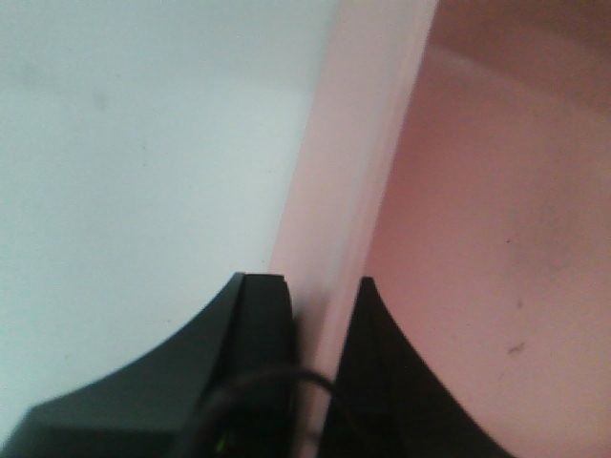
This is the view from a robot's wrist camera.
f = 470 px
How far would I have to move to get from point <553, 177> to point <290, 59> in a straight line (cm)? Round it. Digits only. 13
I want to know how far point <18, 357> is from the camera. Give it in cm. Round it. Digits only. 19
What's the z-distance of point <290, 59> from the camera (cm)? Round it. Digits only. 21
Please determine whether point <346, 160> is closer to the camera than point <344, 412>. no
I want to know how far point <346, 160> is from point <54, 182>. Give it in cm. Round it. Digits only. 12
